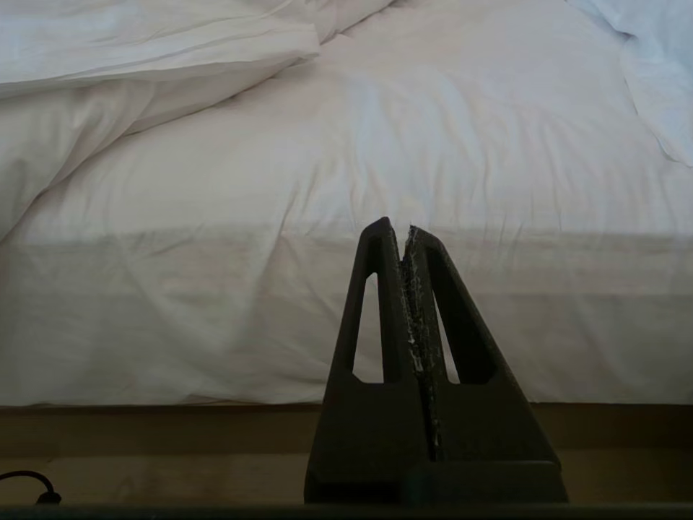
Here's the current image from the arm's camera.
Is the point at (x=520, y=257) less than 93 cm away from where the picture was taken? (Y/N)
Y
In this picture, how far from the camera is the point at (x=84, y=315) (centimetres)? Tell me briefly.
The point at (x=84, y=315) has a depth from the camera of 44.4 cm.
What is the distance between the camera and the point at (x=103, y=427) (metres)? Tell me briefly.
The point at (x=103, y=427) has a depth from the camera of 0.793 m.
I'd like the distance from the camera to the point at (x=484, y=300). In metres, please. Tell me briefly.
The camera sees the point at (x=484, y=300) at a depth of 0.404 m.
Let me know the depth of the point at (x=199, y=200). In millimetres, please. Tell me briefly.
In camera coordinates, the point at (x=199, y=200) has a depth of 408 mm.
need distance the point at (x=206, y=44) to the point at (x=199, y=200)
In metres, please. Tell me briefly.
Measured point to point, the point at (x=206, y=44) and the point at (x=199, y=200) are 0.166 m apart.
